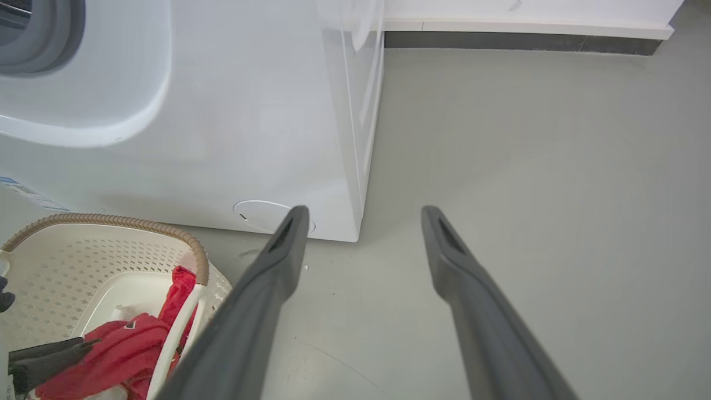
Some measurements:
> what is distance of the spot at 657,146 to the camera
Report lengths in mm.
It's roughly 516mm from the lens.
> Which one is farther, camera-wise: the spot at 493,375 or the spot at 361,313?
The spot at 361,313 is the farther one.
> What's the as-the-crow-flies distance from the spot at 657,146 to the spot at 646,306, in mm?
roughly 340mm
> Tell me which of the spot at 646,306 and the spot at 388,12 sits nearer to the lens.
Closer: the spot at 646,306
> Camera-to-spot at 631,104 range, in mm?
Maybe 577mm.
